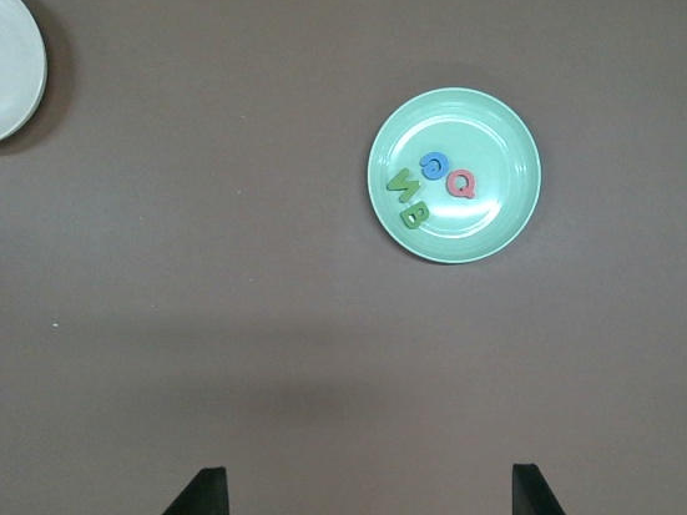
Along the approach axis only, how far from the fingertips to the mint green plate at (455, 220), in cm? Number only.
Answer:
41.8
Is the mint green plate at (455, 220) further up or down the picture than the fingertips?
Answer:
up
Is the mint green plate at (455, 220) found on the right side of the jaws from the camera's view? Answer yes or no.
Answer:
yes
